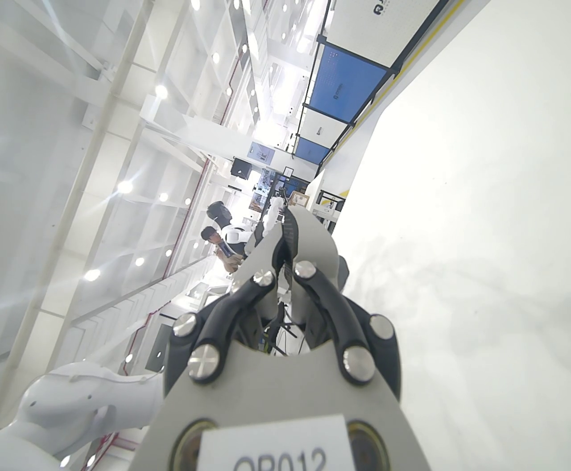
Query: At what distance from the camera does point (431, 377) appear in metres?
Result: 0.18 m
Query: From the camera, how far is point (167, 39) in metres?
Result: 3.81 m
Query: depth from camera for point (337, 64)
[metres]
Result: 2.68 m
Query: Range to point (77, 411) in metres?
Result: 0.35 m
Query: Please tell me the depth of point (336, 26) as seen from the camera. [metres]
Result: 2.24 m
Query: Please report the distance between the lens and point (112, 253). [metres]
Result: 4.43 m
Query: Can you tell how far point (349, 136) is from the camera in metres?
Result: 3.77 m
